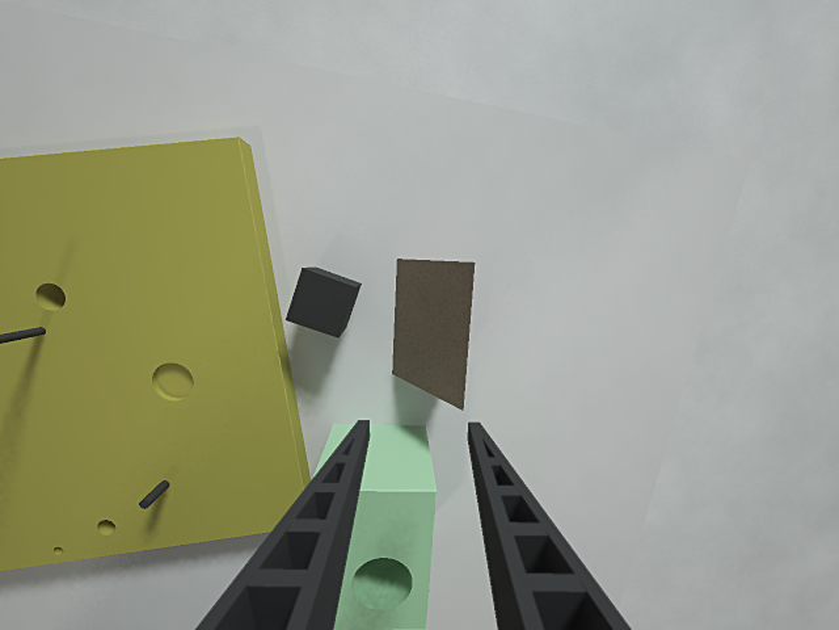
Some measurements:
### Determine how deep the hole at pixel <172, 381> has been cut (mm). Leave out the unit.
3

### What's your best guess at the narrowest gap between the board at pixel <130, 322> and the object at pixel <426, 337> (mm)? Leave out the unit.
58

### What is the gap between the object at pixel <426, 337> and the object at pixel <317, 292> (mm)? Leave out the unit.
19

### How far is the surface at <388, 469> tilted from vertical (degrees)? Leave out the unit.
0

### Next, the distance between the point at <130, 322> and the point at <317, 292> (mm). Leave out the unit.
101

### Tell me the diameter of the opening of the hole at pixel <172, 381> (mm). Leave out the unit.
21

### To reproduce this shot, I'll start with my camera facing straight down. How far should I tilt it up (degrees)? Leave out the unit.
10

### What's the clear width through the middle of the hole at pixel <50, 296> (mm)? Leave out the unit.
14

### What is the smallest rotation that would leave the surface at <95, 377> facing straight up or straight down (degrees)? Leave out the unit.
0

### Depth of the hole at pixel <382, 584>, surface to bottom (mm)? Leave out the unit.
22

